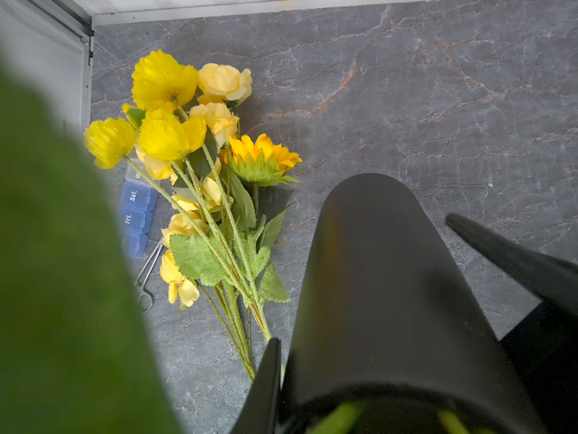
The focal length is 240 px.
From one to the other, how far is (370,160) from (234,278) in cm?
19.4

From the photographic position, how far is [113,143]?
18.9 centimetres

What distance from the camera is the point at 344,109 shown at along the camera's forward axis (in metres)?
0.285

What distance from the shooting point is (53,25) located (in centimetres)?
34.0

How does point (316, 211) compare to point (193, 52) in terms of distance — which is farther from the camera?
point (193, 52)

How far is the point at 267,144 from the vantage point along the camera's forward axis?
0.245 metres

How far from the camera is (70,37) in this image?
1.175 ft

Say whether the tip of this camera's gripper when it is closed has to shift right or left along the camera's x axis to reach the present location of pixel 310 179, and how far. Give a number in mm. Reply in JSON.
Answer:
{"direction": "right", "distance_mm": 26}

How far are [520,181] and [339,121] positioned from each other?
0.666 ft

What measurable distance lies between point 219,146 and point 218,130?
15mm

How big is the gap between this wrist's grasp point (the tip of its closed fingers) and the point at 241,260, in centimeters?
15.3

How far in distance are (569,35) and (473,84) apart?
0.102 meters

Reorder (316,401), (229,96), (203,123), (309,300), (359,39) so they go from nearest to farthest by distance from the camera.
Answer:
(316,401) < (309,300) < (203,123) < (229,96) < (359,39)

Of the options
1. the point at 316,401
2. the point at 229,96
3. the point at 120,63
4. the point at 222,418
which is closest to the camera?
the point at 316,401

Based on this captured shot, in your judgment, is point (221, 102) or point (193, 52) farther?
point (193, 52)

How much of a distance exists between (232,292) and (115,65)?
1.083ft

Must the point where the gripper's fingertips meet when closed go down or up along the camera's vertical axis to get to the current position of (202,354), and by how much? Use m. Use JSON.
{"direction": "down", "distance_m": 0.115}

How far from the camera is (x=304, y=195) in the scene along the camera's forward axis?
292 millimetres

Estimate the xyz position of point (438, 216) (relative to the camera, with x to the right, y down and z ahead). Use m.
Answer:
(0.168, 0.000, 0.272)

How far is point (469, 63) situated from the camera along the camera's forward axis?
10.45 inches

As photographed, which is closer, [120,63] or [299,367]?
[299,367]

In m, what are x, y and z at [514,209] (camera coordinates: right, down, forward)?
(0.244, -0.008, 0.260)

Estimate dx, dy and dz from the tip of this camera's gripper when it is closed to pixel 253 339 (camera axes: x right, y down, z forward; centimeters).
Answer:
(-4.4, 9.2, 20.6)

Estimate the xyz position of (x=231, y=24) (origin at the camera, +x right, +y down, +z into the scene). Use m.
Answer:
(-0.074, -0.230, 0.308)

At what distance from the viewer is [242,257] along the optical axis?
237 mm

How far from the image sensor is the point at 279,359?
0.265 ft

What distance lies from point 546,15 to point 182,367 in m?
0.566
